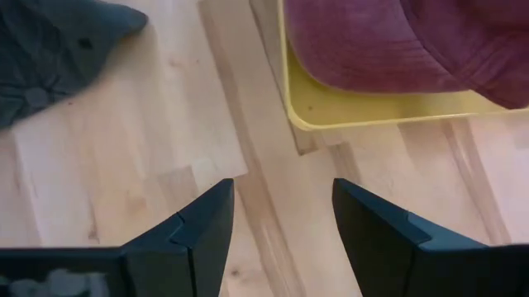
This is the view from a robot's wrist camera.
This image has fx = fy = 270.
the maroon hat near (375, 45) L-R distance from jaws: right 65 millimetres
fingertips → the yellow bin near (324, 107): 135 millimetres
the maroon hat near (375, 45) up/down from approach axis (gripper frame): up 58 millimetres
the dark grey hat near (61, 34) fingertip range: 206 millimetres
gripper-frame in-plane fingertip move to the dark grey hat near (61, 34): left 158 millimetres, up 66 millimetres
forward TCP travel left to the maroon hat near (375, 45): 97 millimetres
